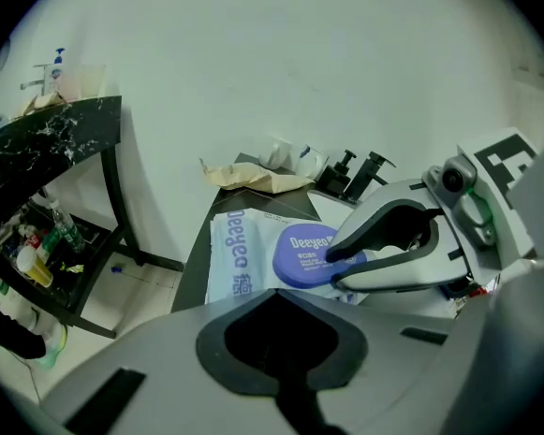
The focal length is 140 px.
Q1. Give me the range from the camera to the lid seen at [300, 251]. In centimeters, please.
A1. 12.5cm, roughly.

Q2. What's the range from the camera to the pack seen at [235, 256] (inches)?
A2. I'd say 4.0in.

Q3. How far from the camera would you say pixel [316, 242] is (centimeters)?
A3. 14.6cm, roughly.

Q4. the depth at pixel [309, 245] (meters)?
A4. Close to 0.134m.

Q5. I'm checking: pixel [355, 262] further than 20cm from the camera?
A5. No.

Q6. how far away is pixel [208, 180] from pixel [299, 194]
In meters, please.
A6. roughly 0.197m

